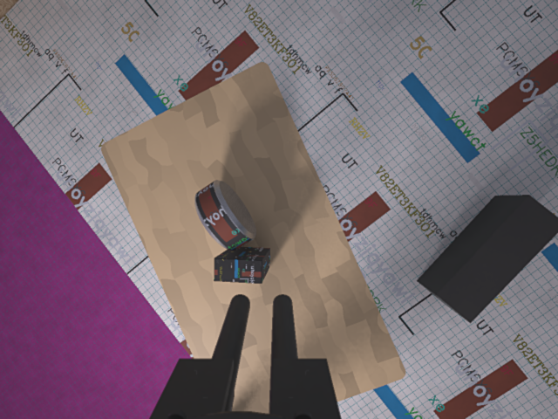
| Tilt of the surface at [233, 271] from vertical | 90° |
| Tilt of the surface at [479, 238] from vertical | 0° |
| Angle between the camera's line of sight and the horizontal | 84° |
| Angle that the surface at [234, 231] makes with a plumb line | 56° |
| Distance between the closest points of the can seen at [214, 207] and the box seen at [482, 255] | 8.6 inches |
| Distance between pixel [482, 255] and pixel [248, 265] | 10.2 inches |
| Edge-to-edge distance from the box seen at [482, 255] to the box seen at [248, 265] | 7.7 inches |
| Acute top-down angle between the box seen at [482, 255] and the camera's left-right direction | 50° |
